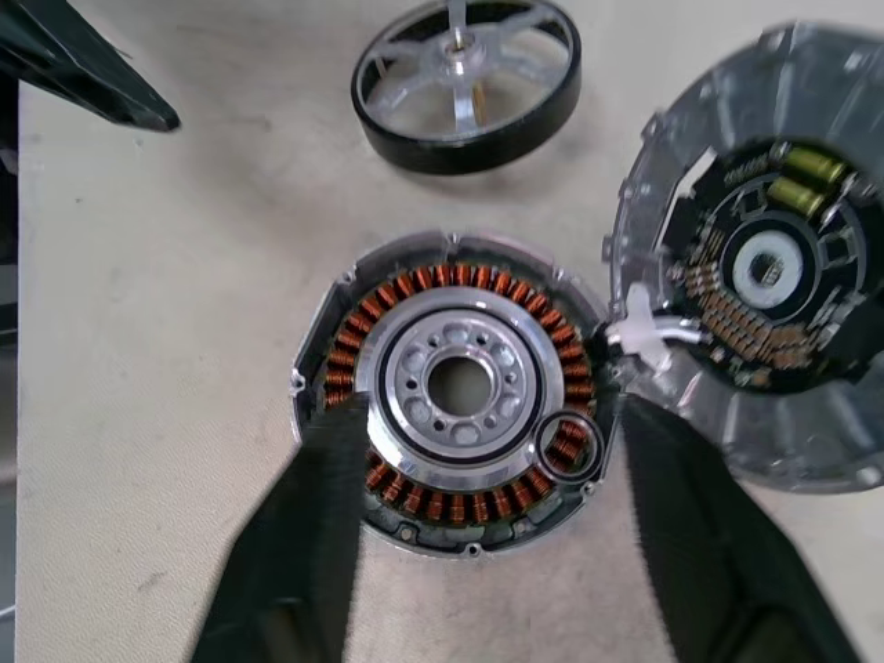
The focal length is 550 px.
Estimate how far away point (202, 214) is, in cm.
19.0
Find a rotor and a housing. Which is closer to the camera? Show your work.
Rotor: pixel (466, 83), depth ≈ 18.3 cm
Housing: pixel (456, 388), depth ≈ 15.4 cm
Compare the depths: 15.4 < 18.3
Closer to the camera: housing
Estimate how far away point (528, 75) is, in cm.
18.0
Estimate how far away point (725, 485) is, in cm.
7.9
